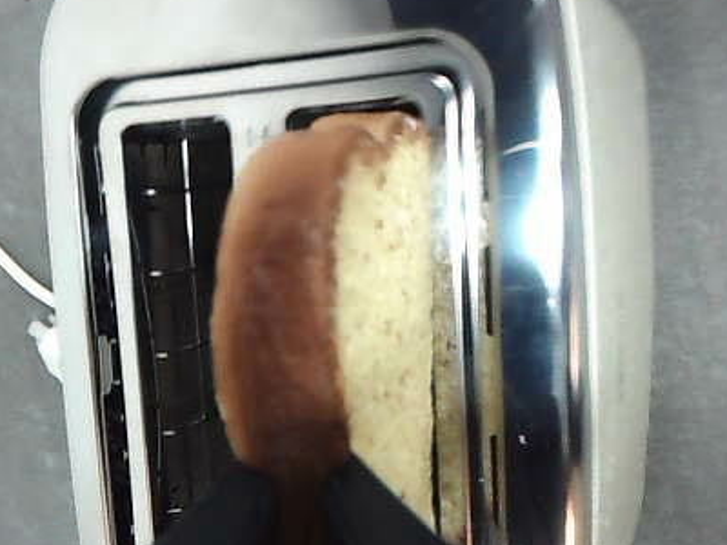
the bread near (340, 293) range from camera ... 115 mm
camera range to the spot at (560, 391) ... 187 mm
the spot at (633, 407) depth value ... 279 mm
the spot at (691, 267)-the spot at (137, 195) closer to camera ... The spot at (137, 195)
